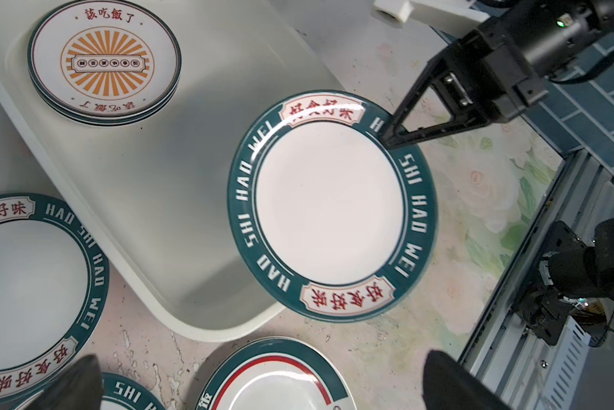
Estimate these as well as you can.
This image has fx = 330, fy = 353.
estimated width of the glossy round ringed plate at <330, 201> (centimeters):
17.4
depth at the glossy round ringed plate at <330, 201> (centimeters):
28.1
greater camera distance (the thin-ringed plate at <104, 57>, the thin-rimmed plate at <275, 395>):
thin-ringed plate
